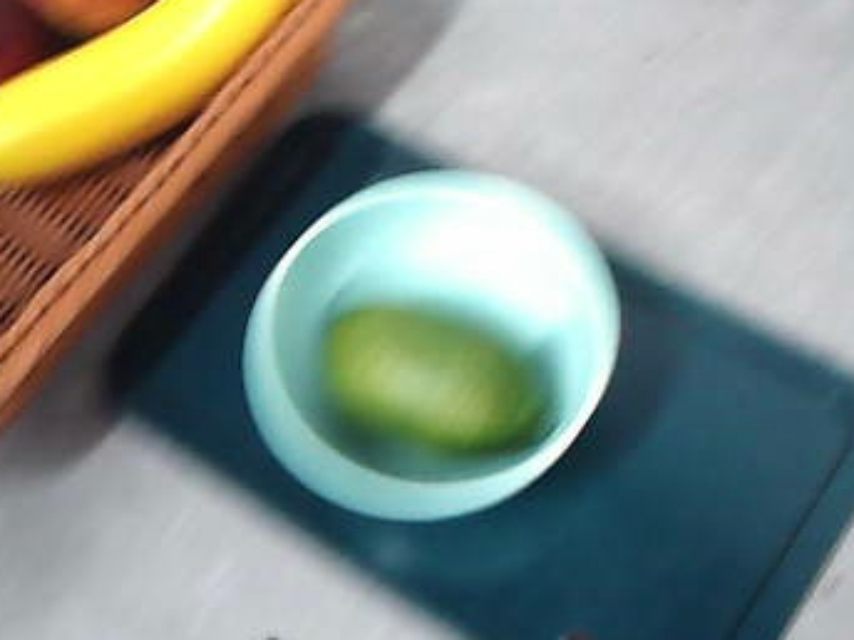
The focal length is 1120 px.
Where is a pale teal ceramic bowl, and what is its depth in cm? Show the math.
Position in the image: (475, 246)
Edge pixels: (297, 478), (564, 212)
Span in the image = sqrt((564 - 297)^2 + (478 - 212)^2) = 377 px
Actual span: about 12.9 cm
Distance from the camera = focal length * actual span / span in the image = 1120 * 12.9 / 377 = 38.3 cm
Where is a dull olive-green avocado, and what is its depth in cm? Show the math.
Position in the image: (413, 373)
Edge pixels: (323, 351), (544, 408)
Span in the image = sqrt((544 - 323)^2 + (408 - 351)^2) = 228 px
Actual span: about 7.8 cm
Distance from the camera = focal length * actual span / span in the image = 1120 * 7.8 / 228 = 38.3 cm
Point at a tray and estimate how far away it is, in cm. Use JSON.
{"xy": [711, 484], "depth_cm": 39.9}
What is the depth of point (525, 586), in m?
0.40
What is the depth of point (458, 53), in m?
0.48
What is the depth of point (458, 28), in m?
0.48
